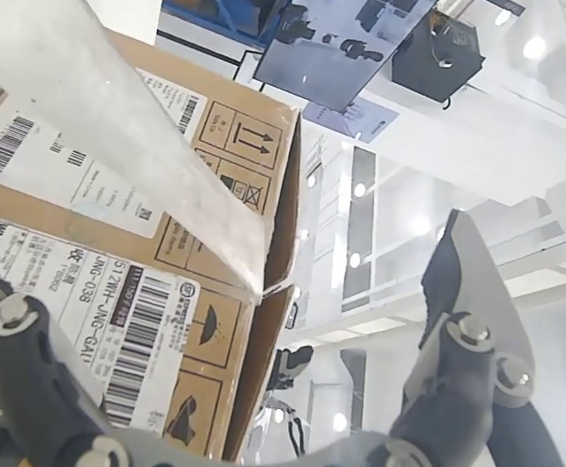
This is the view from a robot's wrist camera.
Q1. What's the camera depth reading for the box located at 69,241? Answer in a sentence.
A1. The camera's distance to the box located at 69,241 comes out to 0.6 ft.

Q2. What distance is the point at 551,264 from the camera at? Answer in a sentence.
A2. Measured from the camera, the point at 551,264 is 15.2 ft away.

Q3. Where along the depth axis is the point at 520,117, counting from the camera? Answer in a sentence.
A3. The image puts the point at 520,117 at a depth of 14.7 ft.

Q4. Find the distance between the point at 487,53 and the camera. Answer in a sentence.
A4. As far as I can tell, the point at 487,53 is 14.1 ft from the camera.

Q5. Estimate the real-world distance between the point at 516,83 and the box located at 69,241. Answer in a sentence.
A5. The vector from the point at 516,83 to the box located at 69,241 has a length of 16.6 ft.

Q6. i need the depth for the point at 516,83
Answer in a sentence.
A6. The z-distance from the camera to the point at 516,83 is 14.0 ft.

